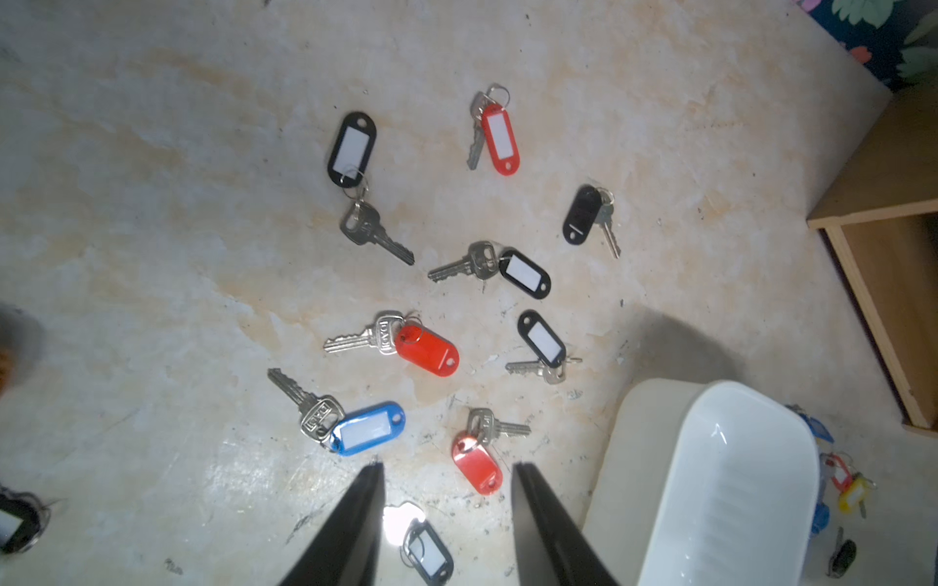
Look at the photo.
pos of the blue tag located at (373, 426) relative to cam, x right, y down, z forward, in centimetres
(-5.5, 8.1, 21.3)
